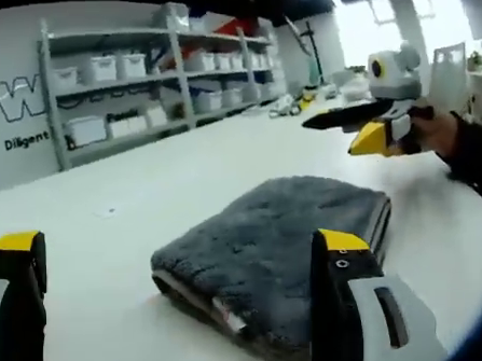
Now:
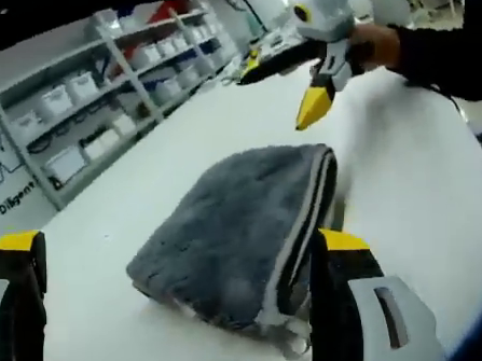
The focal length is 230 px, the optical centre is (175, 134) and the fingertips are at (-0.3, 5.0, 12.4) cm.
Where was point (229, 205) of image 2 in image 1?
[288, 222]
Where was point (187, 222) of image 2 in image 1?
[241, 225]
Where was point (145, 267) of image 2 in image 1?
[189, 259]
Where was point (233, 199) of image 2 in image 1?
[293, 218]
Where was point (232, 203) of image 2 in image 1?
[291, 221]
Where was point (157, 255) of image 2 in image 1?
[207, 250]
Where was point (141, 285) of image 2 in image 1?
[172, 277]
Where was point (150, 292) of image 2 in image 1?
[180, 287]
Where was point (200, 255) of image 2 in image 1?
[255, 263]
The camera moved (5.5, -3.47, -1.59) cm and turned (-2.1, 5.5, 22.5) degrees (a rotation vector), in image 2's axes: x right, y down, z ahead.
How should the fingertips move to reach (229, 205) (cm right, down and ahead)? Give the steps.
Match in image 1: (288, 222)
Lens distortion: too large to triangulate
Estimated depth ≈ 19.5 cm
Right of the camera ≈ 4.8 cm
Down from the camera ≈ 6.4 cm
From the fingertips = (right, down, depth) - fingertips = (4.8, 6.4, 19.5) - (-0.3, 5.0, 12.4) = (5.1, 1.4, 7.1) cm
If I closed now, would that point be between the fingertips? no
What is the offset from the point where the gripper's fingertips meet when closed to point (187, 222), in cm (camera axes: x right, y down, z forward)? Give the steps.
Match in image 1: (241, 225)
Lens distortion: too large to triangulate
Estimated depth ≈ 19.9 cm
Right of the camera ≈ 1.1 cm
Down from the camera ≈ 8.1 cm
From the fingertips = (right, down, depth) - fingertips = (1.1, 8.1, 19.9) - (-0.3, 5.0, 12.4) = (1.4, 3.1, 7.5) cm
If I closed now, would that point be between the fingertips? no
